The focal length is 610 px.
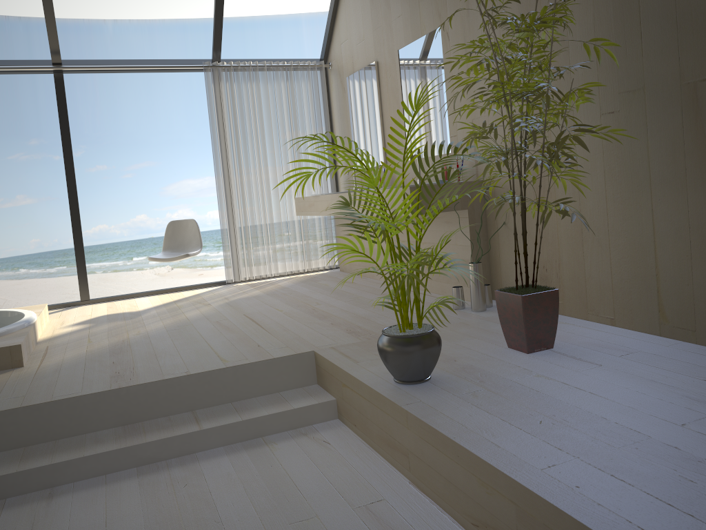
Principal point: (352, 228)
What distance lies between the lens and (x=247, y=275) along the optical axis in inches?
231

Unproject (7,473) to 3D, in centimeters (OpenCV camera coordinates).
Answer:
(-132, 93, 233)

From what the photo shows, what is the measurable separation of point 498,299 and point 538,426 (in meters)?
0.94

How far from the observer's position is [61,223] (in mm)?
14574

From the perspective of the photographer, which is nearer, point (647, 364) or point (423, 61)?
point (647, 364)

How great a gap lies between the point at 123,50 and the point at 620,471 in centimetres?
1573

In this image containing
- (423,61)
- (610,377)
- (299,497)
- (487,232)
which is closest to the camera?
(299,497)

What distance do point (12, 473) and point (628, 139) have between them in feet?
9.62

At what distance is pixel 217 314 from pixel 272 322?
659mm

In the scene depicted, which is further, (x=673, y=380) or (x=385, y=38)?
(x=385, y=38)

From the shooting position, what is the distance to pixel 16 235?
14.1 m

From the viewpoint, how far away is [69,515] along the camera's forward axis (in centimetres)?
215

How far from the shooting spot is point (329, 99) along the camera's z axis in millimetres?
6228

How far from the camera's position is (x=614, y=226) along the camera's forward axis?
2.93 metres

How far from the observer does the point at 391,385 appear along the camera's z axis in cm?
241

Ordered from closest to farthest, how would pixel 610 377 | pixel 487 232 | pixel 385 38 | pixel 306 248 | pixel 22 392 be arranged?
pixel 610 377
pixel 22 392
pixel 487 232
pixel 385 38
pixel 306 248

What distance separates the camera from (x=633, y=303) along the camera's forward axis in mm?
2874

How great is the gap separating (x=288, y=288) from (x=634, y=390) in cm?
349

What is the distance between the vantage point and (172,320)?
426 cm

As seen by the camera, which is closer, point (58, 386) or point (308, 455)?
point (308, 455)

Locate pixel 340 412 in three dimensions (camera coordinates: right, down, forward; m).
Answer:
(-0.06, 0.84, 2.78)

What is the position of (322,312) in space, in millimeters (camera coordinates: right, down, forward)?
(-203, 559, 4034)

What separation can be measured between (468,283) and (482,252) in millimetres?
393
